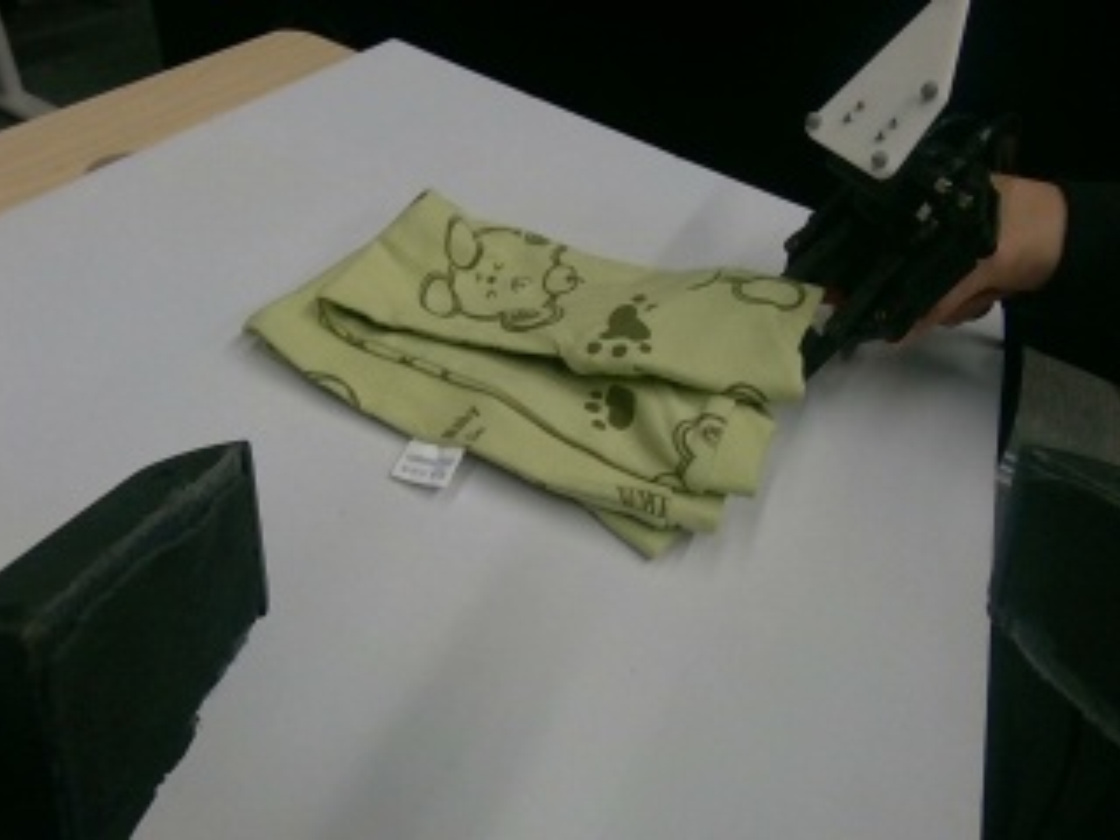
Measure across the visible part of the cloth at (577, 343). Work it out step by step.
Real span ≈ 21.4 cm
Edge pixels: (374, 241), (768, 440)
Span in the image = √((768 - 374)² + (440 - 241)²) = 441 px
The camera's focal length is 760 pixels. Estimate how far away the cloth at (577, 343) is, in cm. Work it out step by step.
Depth = focal length · real span / span in the image = 760 · 21.4 / 441 = 36.9 cm
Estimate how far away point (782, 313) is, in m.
0.353
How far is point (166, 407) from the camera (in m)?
0.315
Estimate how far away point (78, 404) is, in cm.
30.8
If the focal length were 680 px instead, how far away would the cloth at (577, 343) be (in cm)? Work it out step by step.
Depth = focal length · real span / span in the image = 680 · 21.4 / 441 = 33.0 cm
